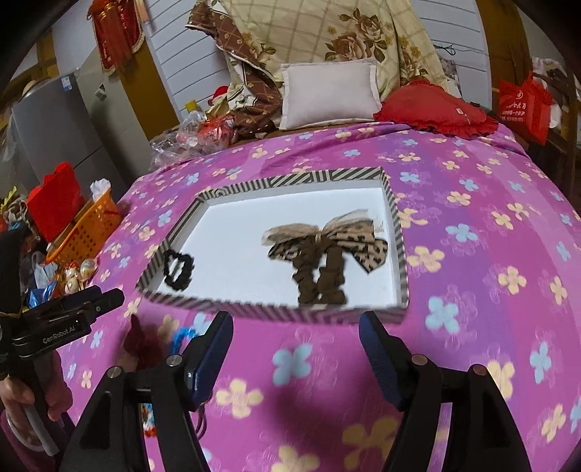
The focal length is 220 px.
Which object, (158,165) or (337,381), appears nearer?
(337,381)

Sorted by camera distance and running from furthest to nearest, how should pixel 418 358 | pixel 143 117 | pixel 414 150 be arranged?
1. pixel 143 117
2. pixel 414 150
3. pixel 418 358

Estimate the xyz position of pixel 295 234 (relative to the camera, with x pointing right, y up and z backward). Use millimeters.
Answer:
(4, 26, -244)

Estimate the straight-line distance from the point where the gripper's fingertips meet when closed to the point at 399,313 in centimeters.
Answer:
9.0

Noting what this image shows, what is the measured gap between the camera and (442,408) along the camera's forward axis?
4.61 inches

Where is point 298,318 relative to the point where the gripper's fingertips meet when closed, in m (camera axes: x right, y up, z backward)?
(0.005, -0.018, -0.069)

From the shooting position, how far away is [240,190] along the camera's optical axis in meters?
0.377

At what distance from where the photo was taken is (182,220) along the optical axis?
0.354 meters

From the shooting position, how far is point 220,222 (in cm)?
36.4

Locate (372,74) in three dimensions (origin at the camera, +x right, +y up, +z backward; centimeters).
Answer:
(33.9, 78.4, -66.9)

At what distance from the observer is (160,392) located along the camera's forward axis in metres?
0.055

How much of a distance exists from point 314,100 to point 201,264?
2.562 ft

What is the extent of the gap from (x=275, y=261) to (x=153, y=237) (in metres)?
0.323

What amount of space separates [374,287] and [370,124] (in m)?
0.491

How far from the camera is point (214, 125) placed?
844mm

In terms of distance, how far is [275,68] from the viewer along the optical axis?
74.7cm

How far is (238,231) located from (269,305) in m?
0.180

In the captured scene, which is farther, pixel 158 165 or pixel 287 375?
pixel 158 165

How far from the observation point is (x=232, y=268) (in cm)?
28.2

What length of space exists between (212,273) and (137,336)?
0.455ft

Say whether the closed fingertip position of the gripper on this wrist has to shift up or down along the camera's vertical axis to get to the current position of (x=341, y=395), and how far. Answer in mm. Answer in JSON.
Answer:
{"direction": "down", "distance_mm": 74}

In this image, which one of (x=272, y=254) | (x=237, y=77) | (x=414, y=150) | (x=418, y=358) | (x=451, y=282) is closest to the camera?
(x=418, y=358)

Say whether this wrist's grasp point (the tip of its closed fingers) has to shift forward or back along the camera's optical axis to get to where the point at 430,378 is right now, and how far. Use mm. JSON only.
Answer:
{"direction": "back", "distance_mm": 70}

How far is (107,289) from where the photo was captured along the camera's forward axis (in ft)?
1.133

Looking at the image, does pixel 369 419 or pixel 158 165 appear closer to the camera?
pixel 369 419

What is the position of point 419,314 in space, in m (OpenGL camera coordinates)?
(0.117, -0.053, -0.179)

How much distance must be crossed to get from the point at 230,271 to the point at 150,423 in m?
0.217
